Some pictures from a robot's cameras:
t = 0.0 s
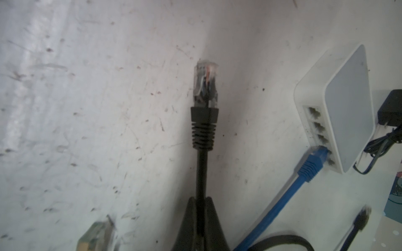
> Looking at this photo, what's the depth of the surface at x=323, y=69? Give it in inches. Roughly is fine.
Around 5in
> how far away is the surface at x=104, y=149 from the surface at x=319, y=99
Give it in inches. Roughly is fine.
Around 6in
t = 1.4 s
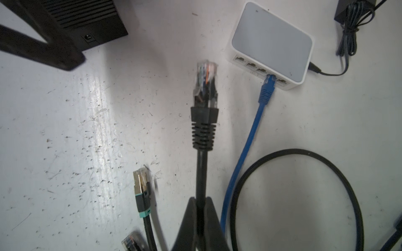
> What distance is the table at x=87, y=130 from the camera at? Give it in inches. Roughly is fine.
Around 6in
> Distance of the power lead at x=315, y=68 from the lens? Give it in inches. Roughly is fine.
Around 8in
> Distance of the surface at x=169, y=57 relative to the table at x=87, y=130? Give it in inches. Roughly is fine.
Around 5in
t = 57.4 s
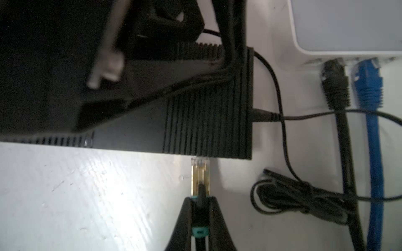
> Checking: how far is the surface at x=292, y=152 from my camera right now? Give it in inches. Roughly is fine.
Around 4in
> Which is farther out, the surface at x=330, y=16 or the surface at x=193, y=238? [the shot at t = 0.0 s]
The surface at x=330, y=16
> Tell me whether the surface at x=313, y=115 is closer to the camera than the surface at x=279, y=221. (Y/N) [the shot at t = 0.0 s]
Y
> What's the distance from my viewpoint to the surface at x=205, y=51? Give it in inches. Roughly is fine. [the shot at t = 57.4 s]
Around 3in
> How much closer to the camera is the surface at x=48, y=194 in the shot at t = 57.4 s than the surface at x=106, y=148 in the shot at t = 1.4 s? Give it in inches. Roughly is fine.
2in
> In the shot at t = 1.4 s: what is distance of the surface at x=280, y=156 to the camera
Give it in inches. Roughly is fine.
Around 7in
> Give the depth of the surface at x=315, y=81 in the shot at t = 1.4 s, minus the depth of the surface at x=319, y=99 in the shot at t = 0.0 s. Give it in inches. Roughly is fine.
4in
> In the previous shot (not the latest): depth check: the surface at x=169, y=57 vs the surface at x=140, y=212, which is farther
The surface at x=169, y=57
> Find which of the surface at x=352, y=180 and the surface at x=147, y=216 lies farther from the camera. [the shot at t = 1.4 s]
The surface at x=352, y=180
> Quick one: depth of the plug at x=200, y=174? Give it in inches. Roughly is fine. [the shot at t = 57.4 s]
Around 4in
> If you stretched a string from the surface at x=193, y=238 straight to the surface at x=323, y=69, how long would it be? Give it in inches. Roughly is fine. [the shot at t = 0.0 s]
Around 6in
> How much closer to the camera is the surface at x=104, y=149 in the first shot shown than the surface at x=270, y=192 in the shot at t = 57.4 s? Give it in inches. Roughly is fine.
1in
